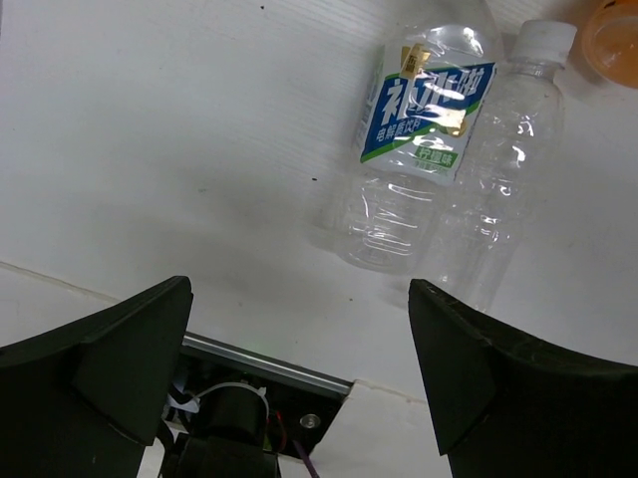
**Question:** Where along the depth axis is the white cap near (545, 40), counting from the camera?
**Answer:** 220 mm

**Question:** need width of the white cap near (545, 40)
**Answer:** 20 mm

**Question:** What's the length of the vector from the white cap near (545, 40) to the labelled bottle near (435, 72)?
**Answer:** 71 mm

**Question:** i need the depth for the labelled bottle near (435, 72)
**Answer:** 210 mm

